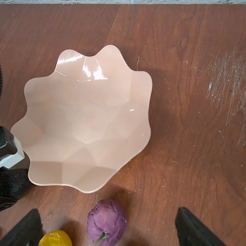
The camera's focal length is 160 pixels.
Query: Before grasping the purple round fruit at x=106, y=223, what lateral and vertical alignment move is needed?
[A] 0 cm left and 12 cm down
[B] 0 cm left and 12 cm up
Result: A
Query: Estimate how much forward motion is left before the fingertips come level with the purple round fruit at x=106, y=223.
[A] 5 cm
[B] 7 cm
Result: B
